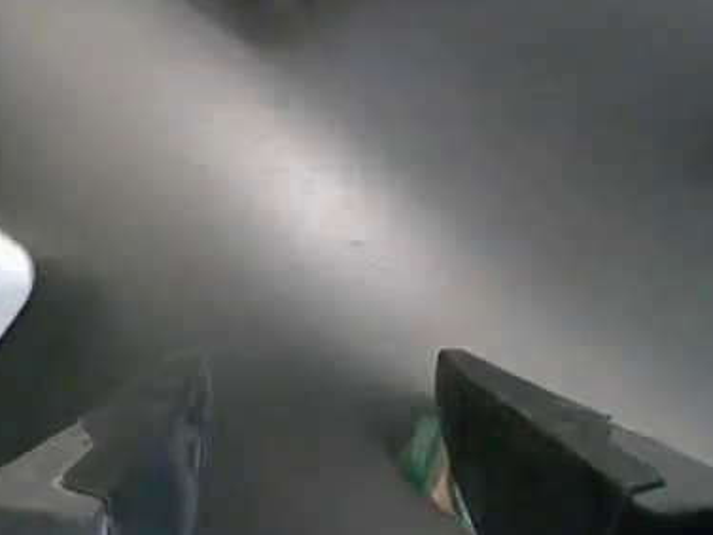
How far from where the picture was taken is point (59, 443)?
0.066m

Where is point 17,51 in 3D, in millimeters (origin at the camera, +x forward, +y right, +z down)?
(315, -187, -120)

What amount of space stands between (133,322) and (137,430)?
0.246 meters

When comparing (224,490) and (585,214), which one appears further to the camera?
(585,214)

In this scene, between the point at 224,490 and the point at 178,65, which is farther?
the point at 178,65

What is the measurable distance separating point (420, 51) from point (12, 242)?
9.36 inches

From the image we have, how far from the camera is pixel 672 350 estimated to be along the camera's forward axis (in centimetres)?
32.5

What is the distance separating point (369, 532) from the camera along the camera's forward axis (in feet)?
0.975

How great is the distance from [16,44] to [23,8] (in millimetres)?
22

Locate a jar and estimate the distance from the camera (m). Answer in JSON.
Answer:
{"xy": [418, 452], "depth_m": 0.304}

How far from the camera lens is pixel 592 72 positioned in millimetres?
345

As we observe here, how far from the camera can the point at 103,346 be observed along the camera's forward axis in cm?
29.7

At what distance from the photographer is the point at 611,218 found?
333 mm

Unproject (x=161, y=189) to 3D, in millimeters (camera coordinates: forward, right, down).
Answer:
(312, -103, -41)

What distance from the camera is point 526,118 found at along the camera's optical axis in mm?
337

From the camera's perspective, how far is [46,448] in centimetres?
6.5

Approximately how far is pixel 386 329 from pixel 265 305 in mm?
62
